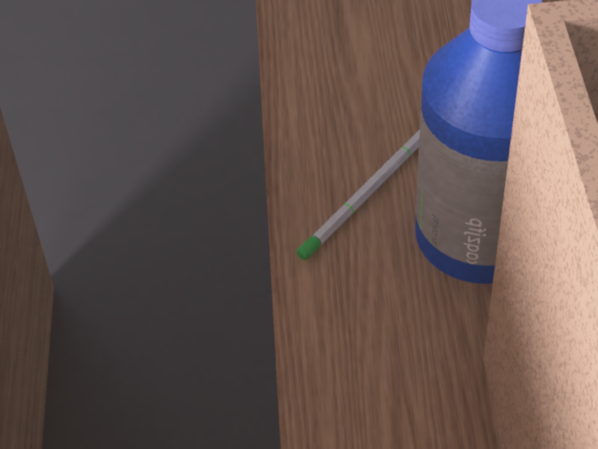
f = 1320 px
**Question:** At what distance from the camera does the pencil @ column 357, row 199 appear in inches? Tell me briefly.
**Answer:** It's 27.0 in away.

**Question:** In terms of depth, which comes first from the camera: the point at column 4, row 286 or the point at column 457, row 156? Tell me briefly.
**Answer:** The point at column 457, row 156, by the look of it.

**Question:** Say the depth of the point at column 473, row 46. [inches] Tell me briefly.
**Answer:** Approximately 22.5 in.

